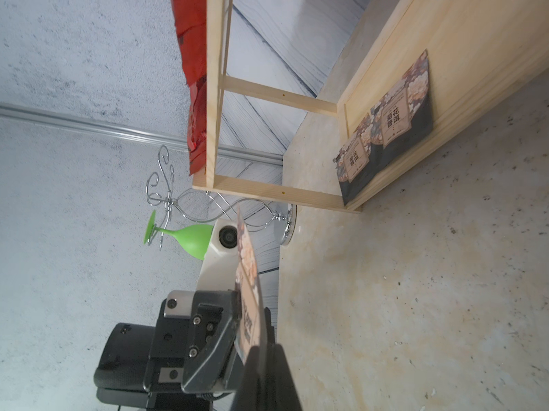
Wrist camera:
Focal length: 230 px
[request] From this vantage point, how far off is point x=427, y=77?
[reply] ~222 mm
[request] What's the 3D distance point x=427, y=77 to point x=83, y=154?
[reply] ~864 mm
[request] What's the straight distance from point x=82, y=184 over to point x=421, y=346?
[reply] ~859 mm
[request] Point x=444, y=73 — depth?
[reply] ~207 mm
